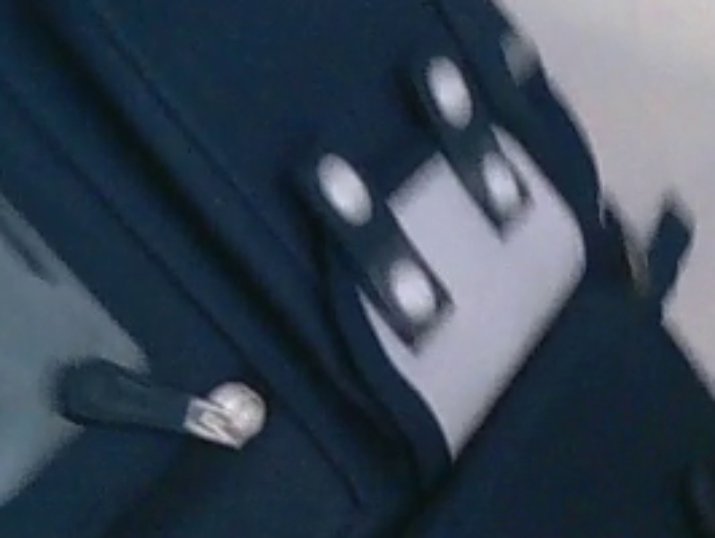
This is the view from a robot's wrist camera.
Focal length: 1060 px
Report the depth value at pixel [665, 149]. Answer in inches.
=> 22.6 in.
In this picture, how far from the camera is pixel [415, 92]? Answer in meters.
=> 0.316 m.
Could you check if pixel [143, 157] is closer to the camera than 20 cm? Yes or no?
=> No.
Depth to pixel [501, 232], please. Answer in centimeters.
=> 32.3 cm.
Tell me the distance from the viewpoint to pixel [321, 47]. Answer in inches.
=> 11.8 in.
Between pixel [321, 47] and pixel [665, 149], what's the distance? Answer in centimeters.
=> 32.9 cm.
